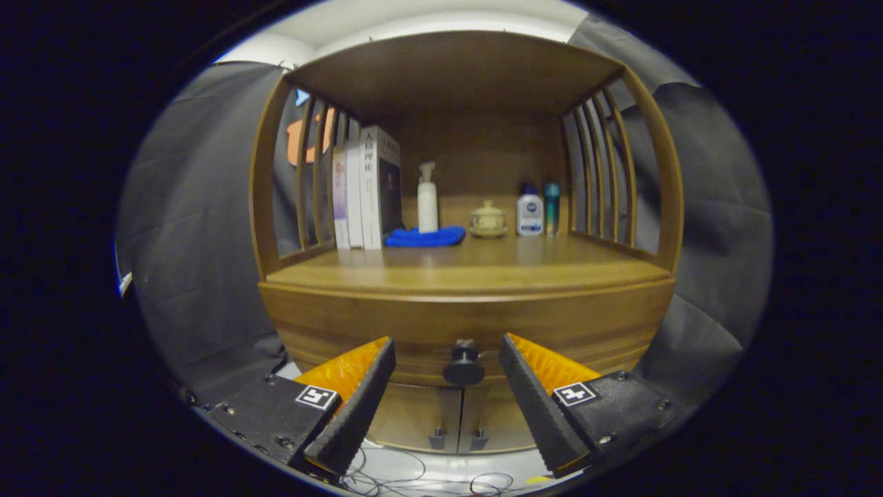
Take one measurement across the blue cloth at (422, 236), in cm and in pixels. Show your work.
True size: about 14.6 cm
Opposite edges: (386, 238), (464, 235)
Size in pixels = sqrt((464 - 386)^2 + (238 - 235)^2) = 78 px
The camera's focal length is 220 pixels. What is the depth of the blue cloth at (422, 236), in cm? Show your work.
Depth = focal length * true size / size in pixels = 220 * 14.6 / 78 = 41.2 cm
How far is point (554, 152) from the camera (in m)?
0.458
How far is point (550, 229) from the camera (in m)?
0.485
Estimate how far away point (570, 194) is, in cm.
46.3
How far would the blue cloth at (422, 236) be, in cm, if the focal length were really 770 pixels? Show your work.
Depth = focal length * true size / size in pixels = 770 * 14.6 / 78 = 144.1 cm
